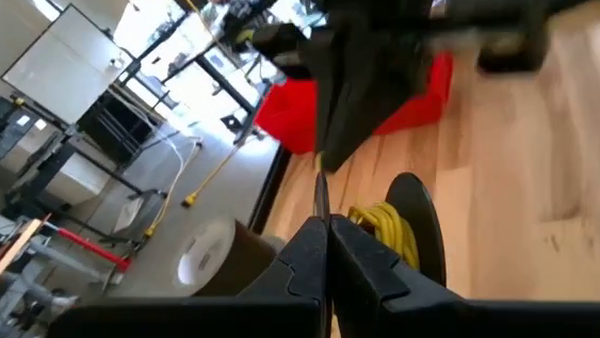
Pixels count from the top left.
1. Pick the nearer of point [262, 162] and point [7, 33].
point [262, 162]
2. Estimate the distance from the camera to point [581, 10]. [meters] Leave out the unit.
0.45
3. What depth does the camera see point [47, 236] at in meters? Leave out the unit.
2.87
4. Distance, point [262, 162] to point [82, 75] in meters? Leave out the unit.
2.51
